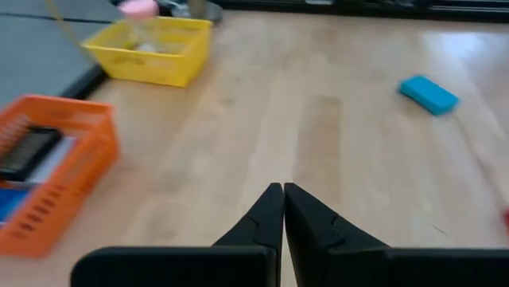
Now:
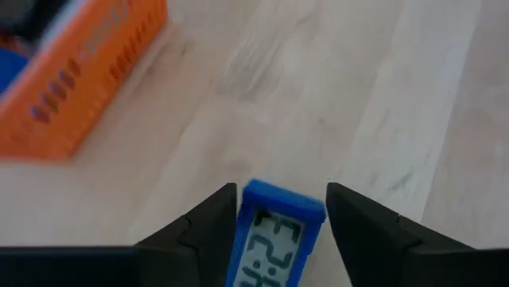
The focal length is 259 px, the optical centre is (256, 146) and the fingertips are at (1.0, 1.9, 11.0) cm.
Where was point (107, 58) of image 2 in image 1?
[78, 183]
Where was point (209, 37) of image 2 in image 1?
[148, 159]
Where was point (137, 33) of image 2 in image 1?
[98, 165]
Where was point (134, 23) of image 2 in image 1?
[96, 160]
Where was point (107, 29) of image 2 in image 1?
[80, 165]
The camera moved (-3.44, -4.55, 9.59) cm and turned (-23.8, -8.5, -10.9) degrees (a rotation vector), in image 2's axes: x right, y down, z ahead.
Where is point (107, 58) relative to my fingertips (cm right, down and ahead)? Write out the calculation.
Same point in image 1: (78, 183)
Lens distortion: small, but there's too little parallax to triangulate reliably
Estimated depth ≈ 14.8 cm
Right of the camera = (x - centre x) * depth / focal length = (107 - 256) * 14.8 / 259 = -8.5 cm
Down from the camera = (y - centre y) * depth / focal length = (58 - 146) * 14.8 / 259 = -5.0 cm
From the fingertips = (right, down, depth) - fingertips = (-8.5, -5.0, 14.8) - (1.0, 1.9, 11.0) = (-9.5, -6.9, 3.8) cm
Is that point where the fingertips would close? no
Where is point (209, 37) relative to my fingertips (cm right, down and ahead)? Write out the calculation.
Same point in image 1: (148, 159)
Lens distortion: small, but there's too little parallax to triangulate reliably
Estimated depth ≈ 17.6 cm
Right of the camera = (x - centre x) * depth / focal length = (209 - 256) * 17.6 / 259 = -3.2 cm
Down from the camera = (y - centre y) * depth / focal length = (37 - 146) * 17.6 / 259 = -7.4 cm
From the fingertips = (right, down, depth) - fingertips = (-3.2, -7.4, 17.6) - (1.0, 1.9, 11.0) = (-4.2, -9.3, 6.6) cm
Is that point where the fingertips would close? no
